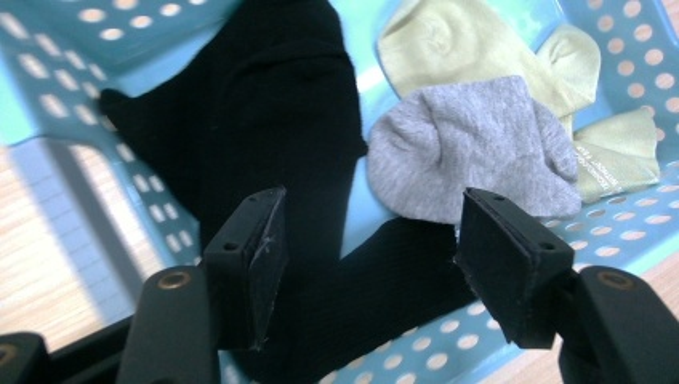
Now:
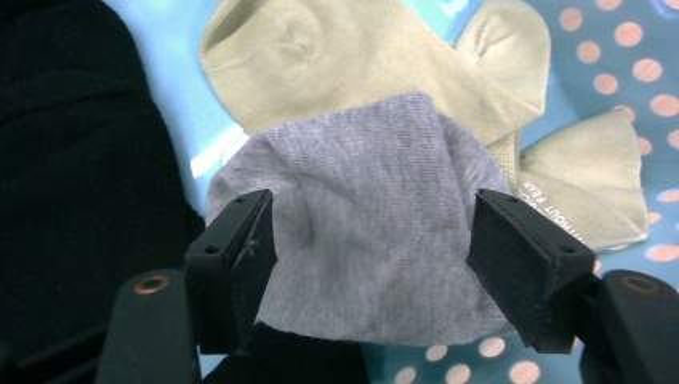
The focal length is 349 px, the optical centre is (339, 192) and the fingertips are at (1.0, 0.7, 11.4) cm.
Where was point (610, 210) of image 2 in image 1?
[636, 163]
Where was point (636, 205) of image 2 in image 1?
[652, 166]
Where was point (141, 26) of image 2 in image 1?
[344, 20]
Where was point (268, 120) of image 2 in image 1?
[412, 87]
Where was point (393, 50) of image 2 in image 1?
[498, 52]
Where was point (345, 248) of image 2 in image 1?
[468, 161]
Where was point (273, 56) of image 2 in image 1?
[423, 47]
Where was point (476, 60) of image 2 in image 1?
[550, 65]
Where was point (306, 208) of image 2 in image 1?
[439, 141]
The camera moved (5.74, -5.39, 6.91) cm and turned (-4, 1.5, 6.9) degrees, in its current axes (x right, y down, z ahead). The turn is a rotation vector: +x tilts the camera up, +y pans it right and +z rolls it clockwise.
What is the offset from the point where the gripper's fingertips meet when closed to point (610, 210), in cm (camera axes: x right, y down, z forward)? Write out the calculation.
In image 1: (636, 163)
Lens distortion: small
Without the rotation = (636, 163) rotated by (4, -1.5, -6.9) degrees = (617, 104)
Disparity in y = 104 - 210 = -106 px
Pixels from centre = 104 - 192 = -88 px
Depth = (focal length × move down - pixels from centre × move ahead) / disparity = (349 × (-5.39) - (-88) × 6.91) / (-106) = (-1881.11 - (-608.08)) / (-106) = -1273.03 / (-106) = 12.0 cm
Right of the camera = (x - centre x) × depth / focal length = (610 - 339) × 12.0 / 349 = 9.3 cm
Down from the camera = (y - centre y) × depth / focal length = (210 - 192) × 12.0 / 349 = 0.6 cm
Offset = (right, down, depth) - fingertips = (9.3, 0.6, 12.0) - (1.0, 0.7, 11.4) = (8.3, -0.1, 0.6) cm
Would the fingertips close on that exact spot? no
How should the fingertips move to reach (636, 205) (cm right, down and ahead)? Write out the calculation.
In image 1: (652, 166)
Lens distortion: small
Without the rotation = (652, 166) rotated by (4, -1.5, -6.9) degrees = (633, 106)
Disparity in y = 106 - 205 = -99 px
Pixels from centre = 106 - 192 = -86 px
Depth = (focal length × move down - pixels from centre × move ahead) / disparity = (349 × (-5.39) - (-86) × 6.91) / (-99) = (-1881.11 - (-594.26)) / (-99) = -1286.85 / (-99) = 13.0 cm
Right of the camera = (x - centre x) × depth / focal length = (636 - 339) × 13.0 / 349 = 11.1 cm
Down from the camera = (y - centre y) × depth / focal length = (205 - 192) × 13.0 / 349 = 0.5 cm
Offset = (right, down, depth) - fingertips = (11.1, 0.5, 13.0) - (1.0, 0.7, 11.4) = (10.1, -0.2, 1.6) cm
Would the fingertips close on that exact spot? no
